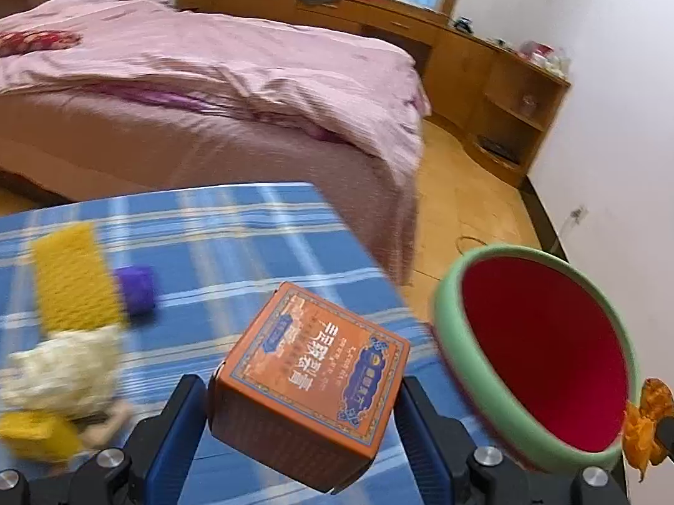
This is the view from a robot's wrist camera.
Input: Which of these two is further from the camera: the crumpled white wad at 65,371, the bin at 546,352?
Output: the bin
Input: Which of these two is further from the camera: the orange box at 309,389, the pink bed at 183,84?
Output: the pink bed
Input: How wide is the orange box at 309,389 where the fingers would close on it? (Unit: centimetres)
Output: 4.7 centimetres
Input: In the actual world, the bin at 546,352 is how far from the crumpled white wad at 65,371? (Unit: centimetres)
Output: 47.3 centimetres
